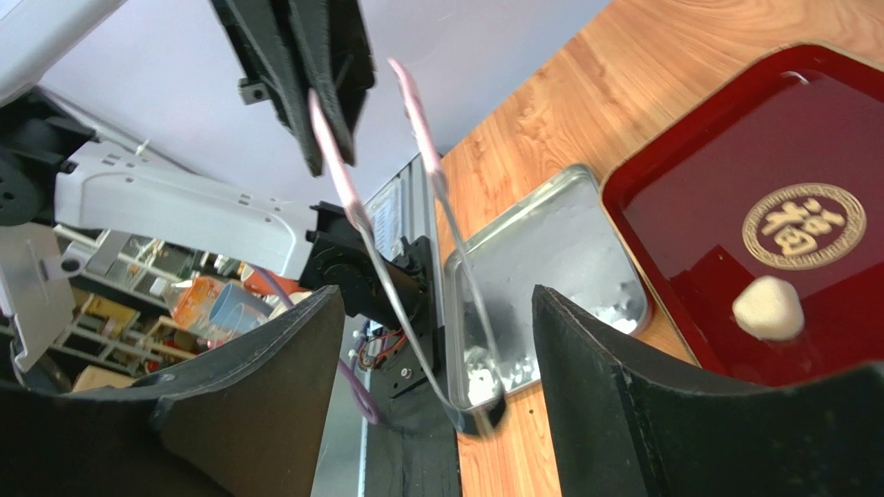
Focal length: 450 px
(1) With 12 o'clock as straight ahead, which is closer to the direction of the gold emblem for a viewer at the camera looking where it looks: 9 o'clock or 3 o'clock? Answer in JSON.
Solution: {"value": "3 o'clock"}
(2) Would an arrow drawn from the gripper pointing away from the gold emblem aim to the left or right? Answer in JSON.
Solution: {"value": "left"}
